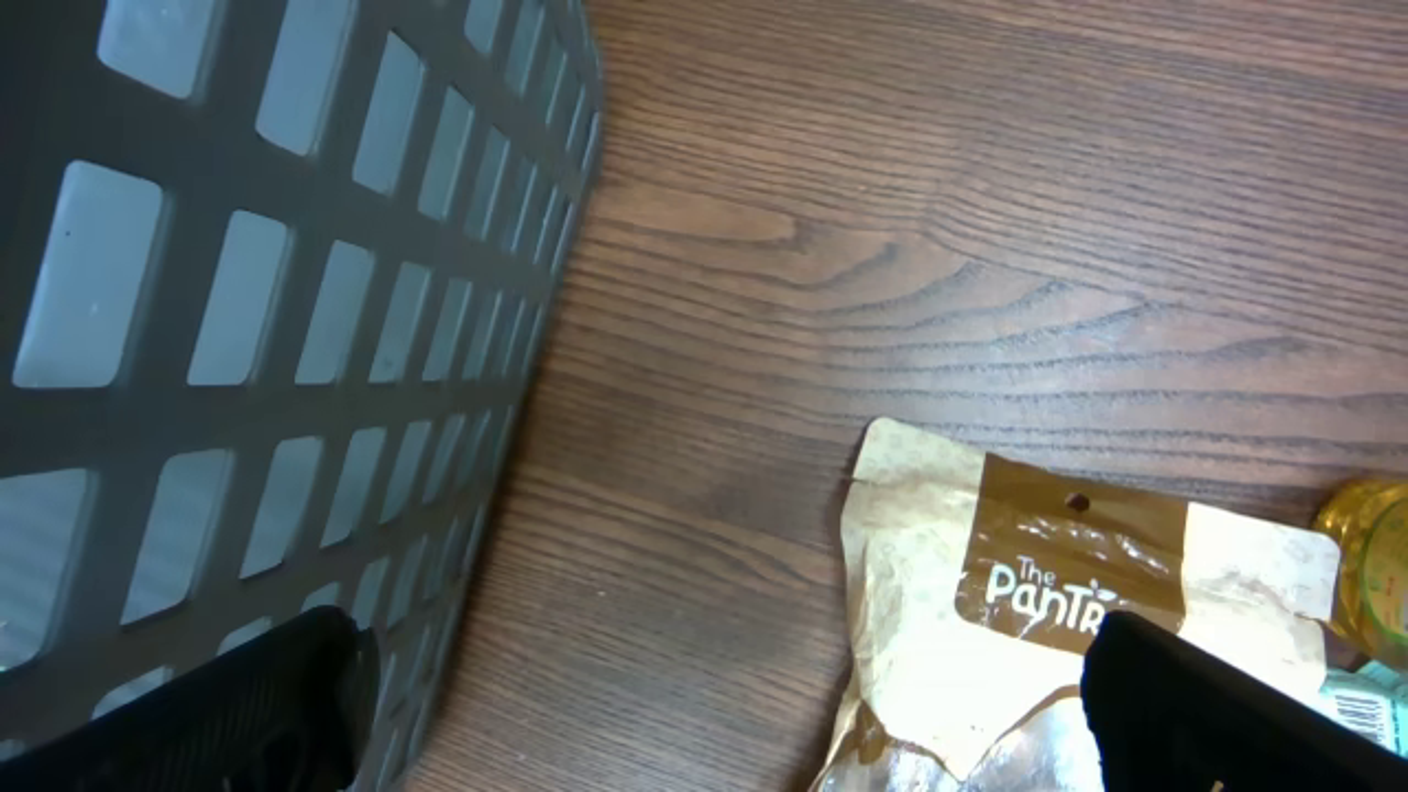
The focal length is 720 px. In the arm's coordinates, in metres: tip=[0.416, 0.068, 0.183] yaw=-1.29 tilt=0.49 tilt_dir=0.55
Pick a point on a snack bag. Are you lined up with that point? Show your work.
Snack bag: at (999, 548)
Spot straight below the gripper: (770, 493)
Offset right in the picture ≈ 0.079 m
Offset up in the picture ≈ -0.014 m
Picture right, in the arm's axes = (cos(yaw), sin(yaw)) = (cos(-1.29), sin(-1.29)) = (0.277, -0.961)
Picture up, in the arm's axes = (-sin(yaw), cos(yaw)) = (0.961, 0.277)
Move = offset right × picture right + offset up × picture up = 0.079 × (0.277, -0.961) + (-0.014) × (0.961, 0.277) = (0.008, -0.080) m
New position = tip + move = (0.416, 0.068) + (0.008, -0.080) = (0.424, -0.012) m
Length of the move = √(0.008² + (-0.080)²) = 0.080 m
Lined up (within 0.02 m)? 0.080 ≥ 0.02, so no
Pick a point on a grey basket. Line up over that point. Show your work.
Grey basket: at (300, 166)
Spot straight below the gripper: (770, 493)
Offset right in the picture ≈ -0.065 m
Offset up in the picture ≈ 0.070 m
Picture right, in the arm's axes = (cos(yaw), sin(yaw)) = (cos(-1.29), sin(-1.29)) = (0.277, -0.961)
Picture up, in the arm's axes = (-sin(yaw), cos(yaw)) = (0.961, 0.277)
Move = offset right × picture right + offset up × picture up = -0.065 × (0.277, -0.961) + 0.070 × (0.961, 0.277) = (0.049, 0.082) m
New position = tip + move = (0.416, 0.068) + (0.049, 0.082) = (0.465, 0.150) m
Length of the move = √(0.049² + 0.082²) = 0.096 m
Lined up before moving (within 0.02 m)? 0.096 ≥ 0.02, so no
